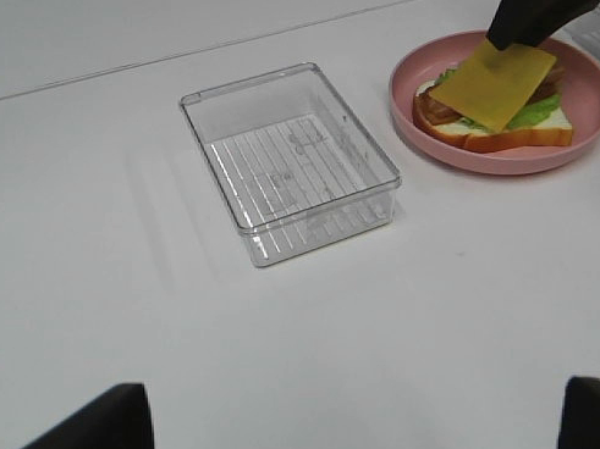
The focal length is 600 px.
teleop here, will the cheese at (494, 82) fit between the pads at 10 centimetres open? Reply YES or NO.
YES.

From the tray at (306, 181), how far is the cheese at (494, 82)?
~18.9 centimetres.

